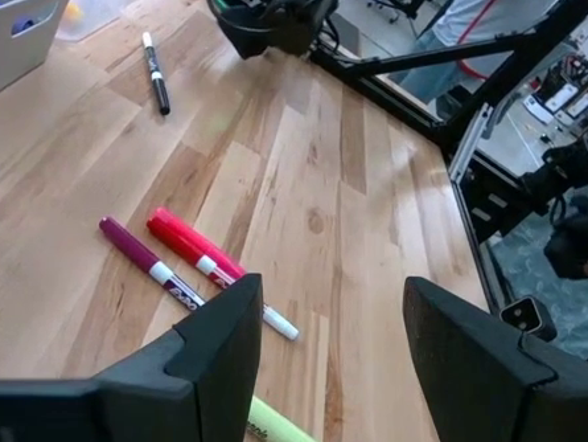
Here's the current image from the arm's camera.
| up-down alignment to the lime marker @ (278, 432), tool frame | 15.5 centimetres down |
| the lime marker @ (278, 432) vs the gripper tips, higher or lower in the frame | lower |
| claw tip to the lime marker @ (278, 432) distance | 19.0 centimetres |
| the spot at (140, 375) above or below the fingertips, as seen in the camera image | below |
